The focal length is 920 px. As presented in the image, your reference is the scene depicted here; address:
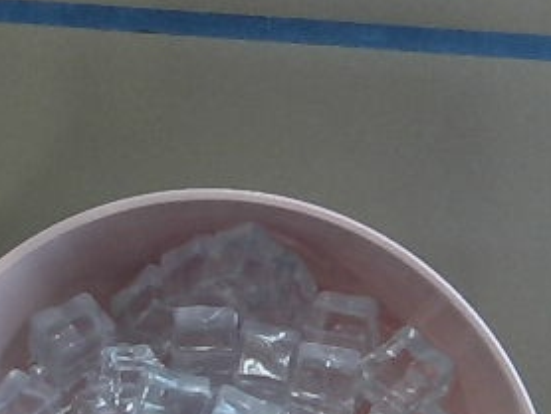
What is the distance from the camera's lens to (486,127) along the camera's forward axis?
0.371 meters

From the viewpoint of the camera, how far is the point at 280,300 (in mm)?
310

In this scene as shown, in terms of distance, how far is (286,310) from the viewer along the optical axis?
1.021 ft

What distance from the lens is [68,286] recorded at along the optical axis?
31.1 cm

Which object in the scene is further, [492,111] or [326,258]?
[492,111]

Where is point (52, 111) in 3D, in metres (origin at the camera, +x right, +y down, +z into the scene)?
(-0.091, -0.039, 0.372)

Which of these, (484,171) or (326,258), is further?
(484,171)

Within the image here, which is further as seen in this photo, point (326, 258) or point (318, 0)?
point (318, 0)

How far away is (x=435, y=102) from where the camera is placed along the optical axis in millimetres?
372

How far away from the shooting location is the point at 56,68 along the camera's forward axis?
1.224 feet

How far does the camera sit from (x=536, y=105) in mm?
371

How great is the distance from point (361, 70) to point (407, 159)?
0.040 meters

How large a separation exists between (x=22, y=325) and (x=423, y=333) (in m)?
0.137

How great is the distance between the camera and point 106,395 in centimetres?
31.3

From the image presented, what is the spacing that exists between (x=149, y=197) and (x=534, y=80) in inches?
7.10

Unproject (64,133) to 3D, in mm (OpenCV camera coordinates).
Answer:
(-86, -30, 371)

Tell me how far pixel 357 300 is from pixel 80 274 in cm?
9.6

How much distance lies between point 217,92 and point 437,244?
0.107m

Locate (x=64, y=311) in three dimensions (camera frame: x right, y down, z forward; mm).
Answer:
(-74, 37, 320)

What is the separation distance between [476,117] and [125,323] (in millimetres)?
161

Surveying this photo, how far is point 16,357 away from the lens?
0.318 metres
